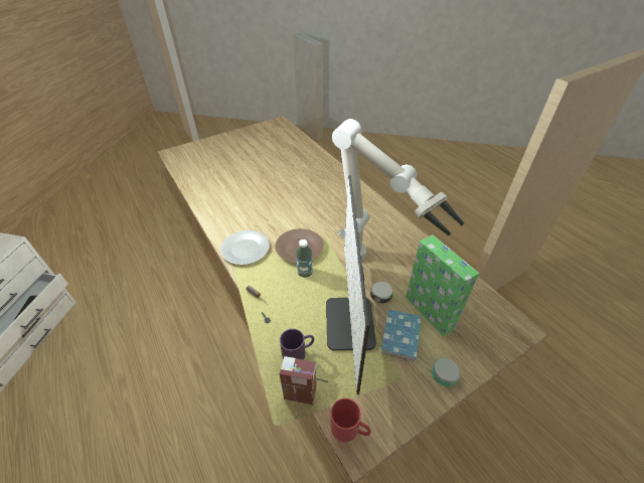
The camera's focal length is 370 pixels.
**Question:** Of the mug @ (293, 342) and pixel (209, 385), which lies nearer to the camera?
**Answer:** the mug @ (293, 342)

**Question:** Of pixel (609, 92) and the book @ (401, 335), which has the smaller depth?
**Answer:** the book @ (401, 335)

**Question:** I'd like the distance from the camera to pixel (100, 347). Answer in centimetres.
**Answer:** about 209 cm

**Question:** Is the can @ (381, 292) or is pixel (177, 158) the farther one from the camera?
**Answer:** pixel (177, 158)

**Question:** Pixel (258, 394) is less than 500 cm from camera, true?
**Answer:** yes

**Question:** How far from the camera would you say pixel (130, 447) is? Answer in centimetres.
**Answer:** about 173 cm

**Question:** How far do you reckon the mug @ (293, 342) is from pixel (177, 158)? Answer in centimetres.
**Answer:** about 141 cm

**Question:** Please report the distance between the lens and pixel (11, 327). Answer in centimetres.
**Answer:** about 182 cm

